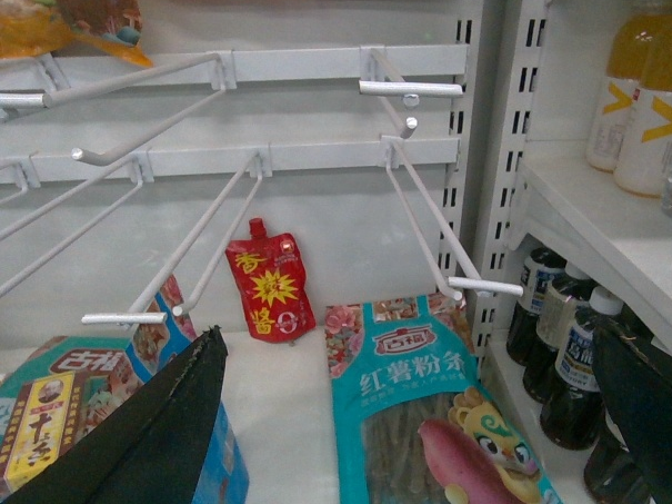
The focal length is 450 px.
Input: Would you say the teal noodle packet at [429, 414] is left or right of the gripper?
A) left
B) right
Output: B)
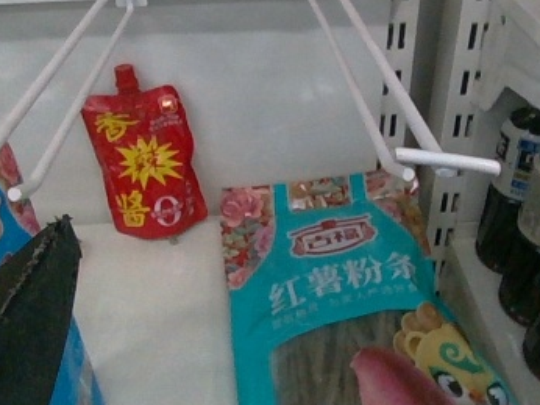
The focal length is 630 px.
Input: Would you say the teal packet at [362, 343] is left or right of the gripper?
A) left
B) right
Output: B)
